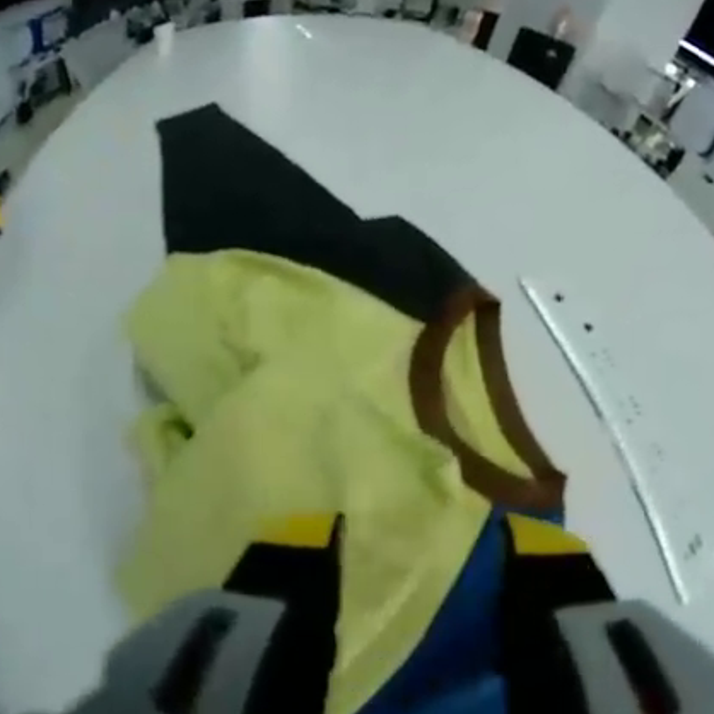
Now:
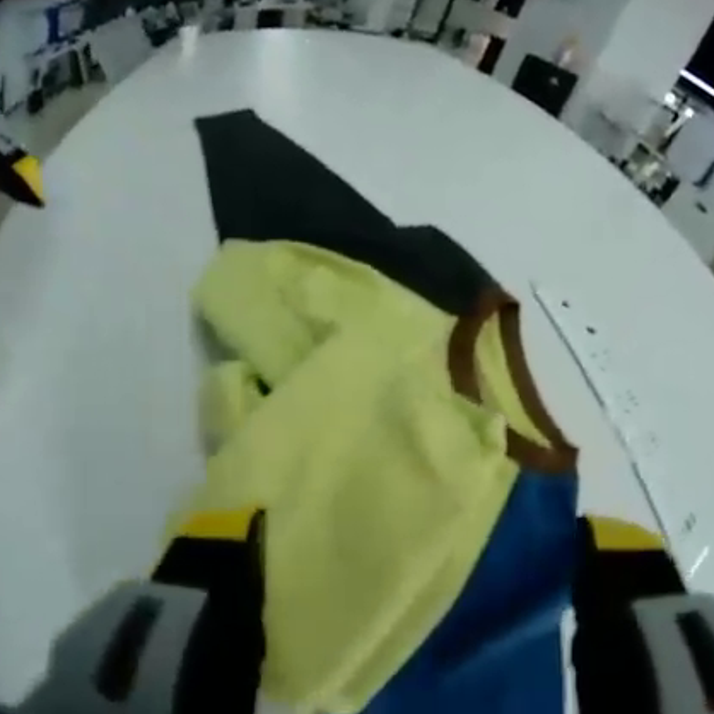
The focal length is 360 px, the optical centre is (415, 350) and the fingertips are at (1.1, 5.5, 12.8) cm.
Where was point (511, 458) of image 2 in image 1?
[482, 495]
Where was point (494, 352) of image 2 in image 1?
[467, 363]
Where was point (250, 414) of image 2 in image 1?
[169, 465]
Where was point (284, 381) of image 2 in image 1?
[212, 421]
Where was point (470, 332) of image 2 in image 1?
[438, 341]
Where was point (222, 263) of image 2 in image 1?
[163, 282]
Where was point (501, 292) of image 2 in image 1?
[478, 289]
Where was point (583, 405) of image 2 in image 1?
[576, 419]
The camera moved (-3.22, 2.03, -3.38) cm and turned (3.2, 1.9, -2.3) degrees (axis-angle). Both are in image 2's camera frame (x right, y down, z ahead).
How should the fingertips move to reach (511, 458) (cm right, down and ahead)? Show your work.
Same point in image 1: (482, 495)
Lens distortion: small
Corrected for the turn = (482, 495) rotated by (-3.2, -1.9, 2.3) degrees = (465, 520)
Disparity in y = 520 - 458 = 62 px
Pixels from centre = 520 - 350 = 170 px
Depth = (focal length * move down - pixels from centre * move ahead) / disparity = (360 * 2.03 - 170 * (-3.38)) / 62 = (730.8 - (-574.6)) / 62 = 1305.4 / 62 = 21.1 cm
Right of the camera: about 6.0 cm
Down from the camera: about 6.8 cm
From the fingertips = (right, down, depth) - fingertips = (6.0, 6.8, 21.1) - (1.1, 5.5, 12.8) = (4.9, 1.3, 8.3) cm
Is that point where the fingertips would close? no
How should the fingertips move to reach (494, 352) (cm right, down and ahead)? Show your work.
Same point in image 1: (467, 363)
Lens distortion: small
Corrected for the turn = (467, 363) rotated by (-3.2, -1.9, 2.3) degrees = (454, 385)
Disparity in x = 454 - 494 = -40 px
Pixels from centre = 454 - 415 = 39 px
Depth = (focal length * move right - pixels from centre * move ahead) / disparity = (360 * (-3.22) - 39 * (-3.38)) / (-40) = (-1159.2 - (-131.82)) / (-40) = -1027.38 / (-40) = 25.7 cm
Right of the camera = (x - centre x) * depth / focal length = (494 - 415) * 25.7 / 360 = 5.6 cm
Down from the camera = (y - centre y) * depth / focal length = (352 - 350) * 25.7 / 360 = 0.1 cm
From the fingertips = (right, down, depth) - fingertips = (5.6, 0.1, 25.7) - (1.1, 5.5, 12.8) = (4.5, -5.4, 12.9) cm
Is that point where the fingertips would close? no
